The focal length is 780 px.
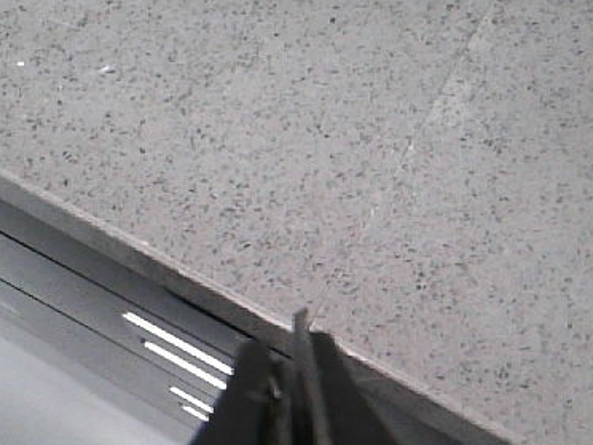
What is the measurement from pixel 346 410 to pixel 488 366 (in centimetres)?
22.5

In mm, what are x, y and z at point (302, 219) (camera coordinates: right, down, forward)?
(2, -1, 328)

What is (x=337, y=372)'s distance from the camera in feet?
0.335

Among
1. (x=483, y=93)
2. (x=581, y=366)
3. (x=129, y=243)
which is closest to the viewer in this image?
(x=581, y=366)

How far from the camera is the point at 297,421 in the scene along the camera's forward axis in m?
0.097

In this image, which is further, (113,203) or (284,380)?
(113,203)

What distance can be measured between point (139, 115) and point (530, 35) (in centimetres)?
18.4

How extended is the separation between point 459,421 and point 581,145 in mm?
130

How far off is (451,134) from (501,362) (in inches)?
3.96

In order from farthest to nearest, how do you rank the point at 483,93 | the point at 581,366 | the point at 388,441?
the point at 483,93, the point at 581,366, the point at 388,441

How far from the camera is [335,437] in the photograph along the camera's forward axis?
86 mm

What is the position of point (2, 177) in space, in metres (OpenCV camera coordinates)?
(-0.128, -0.019, 0.338)

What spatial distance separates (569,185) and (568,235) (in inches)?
0.91

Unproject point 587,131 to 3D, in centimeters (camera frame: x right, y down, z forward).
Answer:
(12.7, -4.0, 34.6)

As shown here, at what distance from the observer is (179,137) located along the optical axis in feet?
1.128

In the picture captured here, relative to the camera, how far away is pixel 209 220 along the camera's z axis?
0.327 metres

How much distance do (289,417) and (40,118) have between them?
284 millimetres

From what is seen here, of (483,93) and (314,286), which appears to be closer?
(314,286)

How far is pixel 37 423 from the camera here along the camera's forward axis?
1.152m

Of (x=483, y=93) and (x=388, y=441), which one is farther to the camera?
(x=483, y=93)

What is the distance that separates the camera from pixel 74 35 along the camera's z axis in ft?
1.201

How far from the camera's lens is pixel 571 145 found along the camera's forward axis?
0.343 meters

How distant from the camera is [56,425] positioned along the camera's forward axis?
1.151m
